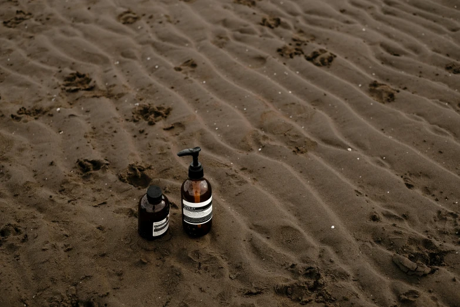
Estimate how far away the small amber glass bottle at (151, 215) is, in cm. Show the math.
Endpoints: (153, 185), (153, 239)
Actual span ≈ 33.0 cm
Span in pixels = 239 - 185 = 54 px
Focal length ≈ 420 px
Depth = focal length · actual span / span in pixels = 420 · 33.0 / 54 = 256.7 cm
